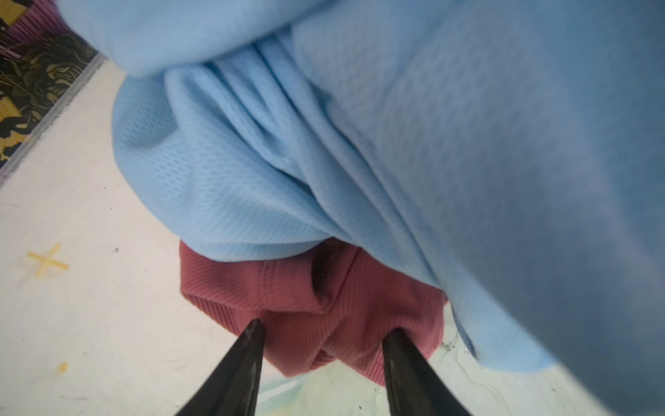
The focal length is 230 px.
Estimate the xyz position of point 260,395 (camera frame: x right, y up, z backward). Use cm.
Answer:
(-3.6, -10.1, -13.0)

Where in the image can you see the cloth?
(324, 306)

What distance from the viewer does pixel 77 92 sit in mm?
154

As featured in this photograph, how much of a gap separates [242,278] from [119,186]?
11.3 cm

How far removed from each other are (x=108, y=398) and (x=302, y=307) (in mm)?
130

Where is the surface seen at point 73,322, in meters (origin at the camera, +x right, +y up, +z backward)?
(-0.139, -0.063, -0.129)

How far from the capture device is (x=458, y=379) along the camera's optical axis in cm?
14.1

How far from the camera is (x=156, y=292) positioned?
0.443ft

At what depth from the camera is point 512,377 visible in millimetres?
143

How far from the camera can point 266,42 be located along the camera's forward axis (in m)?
0.050

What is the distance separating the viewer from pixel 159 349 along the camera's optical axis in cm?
13.0

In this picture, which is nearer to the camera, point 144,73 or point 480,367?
point 144,73

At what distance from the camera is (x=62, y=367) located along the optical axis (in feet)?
0.410

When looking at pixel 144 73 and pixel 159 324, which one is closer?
pixel 144 73

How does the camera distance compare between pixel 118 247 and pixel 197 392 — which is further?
pixel 118 247

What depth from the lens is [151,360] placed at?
129 mm

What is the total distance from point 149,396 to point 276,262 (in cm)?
11.4

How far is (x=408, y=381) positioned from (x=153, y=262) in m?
0.144
